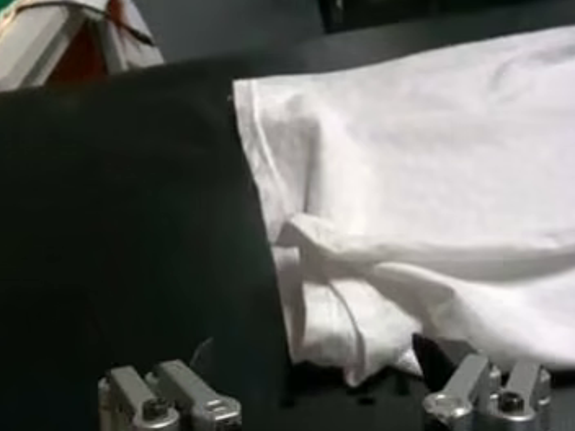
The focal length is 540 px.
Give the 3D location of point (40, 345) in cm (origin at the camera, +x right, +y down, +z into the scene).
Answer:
(-13.3, 7.0, 28.8)

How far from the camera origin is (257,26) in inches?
110.45

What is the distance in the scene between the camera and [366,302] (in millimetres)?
256

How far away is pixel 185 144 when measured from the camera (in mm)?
418

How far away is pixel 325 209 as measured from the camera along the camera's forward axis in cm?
30.7

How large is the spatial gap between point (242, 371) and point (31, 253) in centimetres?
17.7

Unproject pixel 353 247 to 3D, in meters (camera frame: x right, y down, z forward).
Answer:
(0.033, 0.016, 0.264)

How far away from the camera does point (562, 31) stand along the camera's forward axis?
440mm

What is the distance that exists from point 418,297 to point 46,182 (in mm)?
296

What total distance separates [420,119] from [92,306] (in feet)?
0.815

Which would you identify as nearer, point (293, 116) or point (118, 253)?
point (118, 253)

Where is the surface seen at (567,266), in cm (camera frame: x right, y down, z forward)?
(13.8, 2.5, 26.2)

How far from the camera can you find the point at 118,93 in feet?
1.634

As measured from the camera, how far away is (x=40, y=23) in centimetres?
70.9

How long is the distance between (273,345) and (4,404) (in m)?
0.136

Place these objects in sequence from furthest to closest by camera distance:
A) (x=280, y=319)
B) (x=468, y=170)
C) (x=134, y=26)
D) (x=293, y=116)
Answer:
(x=134, y=26) → (x=293, y=116) → (x=468, y=170) → (x=280, y=319)

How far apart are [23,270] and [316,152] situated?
198 millimetres

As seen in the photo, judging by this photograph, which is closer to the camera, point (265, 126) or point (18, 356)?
point (18, 356)

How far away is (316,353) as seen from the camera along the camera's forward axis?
0.803ft

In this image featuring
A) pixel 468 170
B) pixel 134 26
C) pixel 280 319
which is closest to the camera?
pixel 280 319

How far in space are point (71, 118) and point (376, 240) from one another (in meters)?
0.332

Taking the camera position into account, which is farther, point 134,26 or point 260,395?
point 134,26

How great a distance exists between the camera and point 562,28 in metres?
0.445
